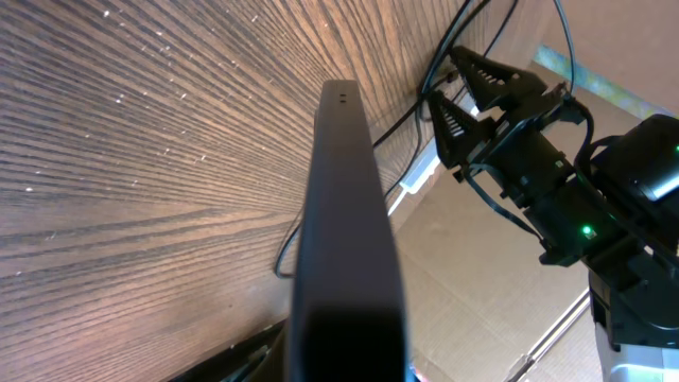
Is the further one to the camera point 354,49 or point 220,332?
point 220,332

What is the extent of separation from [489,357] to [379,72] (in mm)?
844

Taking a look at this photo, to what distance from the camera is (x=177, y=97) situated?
0.450 ft

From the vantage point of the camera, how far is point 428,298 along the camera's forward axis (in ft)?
2.965

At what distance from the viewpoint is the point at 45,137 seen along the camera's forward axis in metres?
0.109

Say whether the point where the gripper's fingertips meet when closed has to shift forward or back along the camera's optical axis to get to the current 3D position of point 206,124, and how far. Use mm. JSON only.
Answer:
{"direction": "forward", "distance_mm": 63}

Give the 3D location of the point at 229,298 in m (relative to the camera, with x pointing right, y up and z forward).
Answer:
(-0.101, -0.098, 0.313)

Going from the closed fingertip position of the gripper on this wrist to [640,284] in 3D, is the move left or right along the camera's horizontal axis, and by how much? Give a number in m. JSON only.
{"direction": "right", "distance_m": 0.221}

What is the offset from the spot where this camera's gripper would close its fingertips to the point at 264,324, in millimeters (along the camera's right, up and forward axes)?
(-102, -147, 372)

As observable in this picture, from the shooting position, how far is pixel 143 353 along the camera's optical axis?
0.827ft

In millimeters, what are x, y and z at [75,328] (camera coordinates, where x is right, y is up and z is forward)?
(-137, -71, 177)

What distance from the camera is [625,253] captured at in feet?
0.841

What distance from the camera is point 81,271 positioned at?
0.155 m

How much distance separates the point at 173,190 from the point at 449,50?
0.924 feet

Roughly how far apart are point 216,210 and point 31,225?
0.093 meters

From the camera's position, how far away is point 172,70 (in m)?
0.128

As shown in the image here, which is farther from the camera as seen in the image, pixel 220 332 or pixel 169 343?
pixel 220 332

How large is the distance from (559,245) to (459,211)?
624 millimetres

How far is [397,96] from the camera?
0.316 m

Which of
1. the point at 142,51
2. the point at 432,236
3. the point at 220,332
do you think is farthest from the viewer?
the point at 432,236

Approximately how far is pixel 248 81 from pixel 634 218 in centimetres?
29.8

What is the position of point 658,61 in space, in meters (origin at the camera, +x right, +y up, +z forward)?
(0.577, 0.237, 0.620)

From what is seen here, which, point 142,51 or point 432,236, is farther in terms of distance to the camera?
point 432,236

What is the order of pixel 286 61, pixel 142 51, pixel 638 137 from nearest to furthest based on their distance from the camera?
pixel 142 51 → pixel 286 61 → pixel 638 137

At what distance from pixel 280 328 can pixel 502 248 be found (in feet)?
1.982

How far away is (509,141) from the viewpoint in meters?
0.295

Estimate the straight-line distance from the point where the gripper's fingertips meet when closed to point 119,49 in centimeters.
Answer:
10.7
